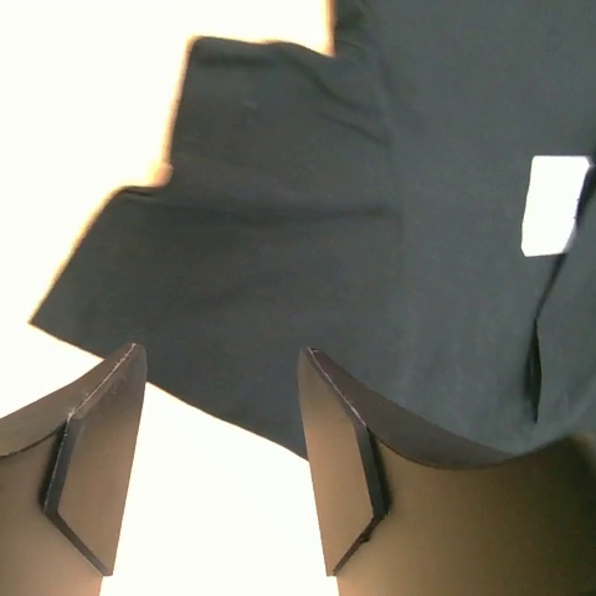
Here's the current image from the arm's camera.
With pixel x increasing to the right, is the white tag @ (555, 174)'s x-coordinate minus the image centre's x negative or positive?
(a) positive
(b) negative
(a) positive
Which way should the camera turn, right or left, for the white tag @ (555, 174) to leave the frame before whatever is at the centre of the current view does?
(a) right
(b) left
(b) left
